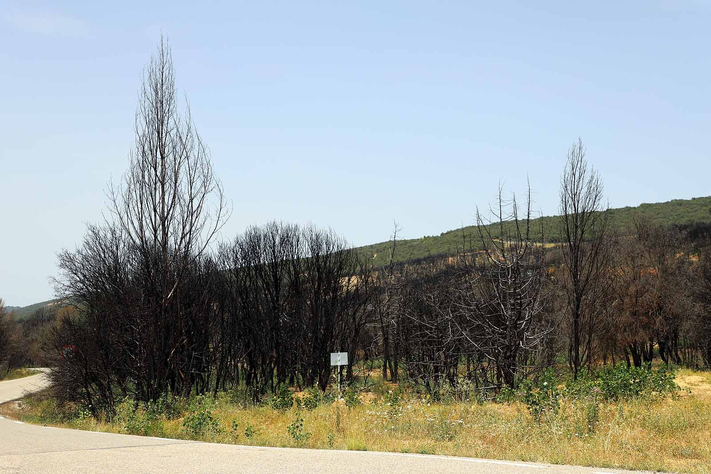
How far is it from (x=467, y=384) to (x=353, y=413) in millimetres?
3594

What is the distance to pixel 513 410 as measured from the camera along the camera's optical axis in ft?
39.7

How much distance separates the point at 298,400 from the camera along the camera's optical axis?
17297 millimetres

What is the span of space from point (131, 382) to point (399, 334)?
592 inches

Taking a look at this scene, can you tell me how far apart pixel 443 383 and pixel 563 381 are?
4.22 metres

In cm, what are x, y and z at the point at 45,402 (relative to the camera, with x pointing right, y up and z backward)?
(-1858, -995, -3325)

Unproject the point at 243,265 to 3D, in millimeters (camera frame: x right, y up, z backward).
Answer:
(-7246, -1873, -35906)

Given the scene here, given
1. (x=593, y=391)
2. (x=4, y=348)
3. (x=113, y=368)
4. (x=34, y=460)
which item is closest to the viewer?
(x=34, y=460)

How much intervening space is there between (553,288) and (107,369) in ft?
62.5

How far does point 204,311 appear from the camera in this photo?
30.5 metres

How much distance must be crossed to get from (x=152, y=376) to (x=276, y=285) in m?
16.8

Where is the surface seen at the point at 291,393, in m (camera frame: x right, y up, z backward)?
(-2.41, -5.94, -20.97)

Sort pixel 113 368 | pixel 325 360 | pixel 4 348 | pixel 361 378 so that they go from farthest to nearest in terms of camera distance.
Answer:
1. pixel 4 348
2. pixel 361 378
3. pixel 325 360
4. pixel 113 368

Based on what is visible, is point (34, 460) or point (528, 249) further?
point (528, 249)

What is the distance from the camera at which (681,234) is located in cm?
5200

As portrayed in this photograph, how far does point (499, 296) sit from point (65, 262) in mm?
31564

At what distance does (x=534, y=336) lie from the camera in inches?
586

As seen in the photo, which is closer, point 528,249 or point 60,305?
point 528,249

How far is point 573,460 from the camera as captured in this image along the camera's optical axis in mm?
7781

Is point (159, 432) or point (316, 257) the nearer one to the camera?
point (159, 432)

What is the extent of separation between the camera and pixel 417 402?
14.5 m

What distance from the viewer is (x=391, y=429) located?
37.5 ft

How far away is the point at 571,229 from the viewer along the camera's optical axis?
18.2m
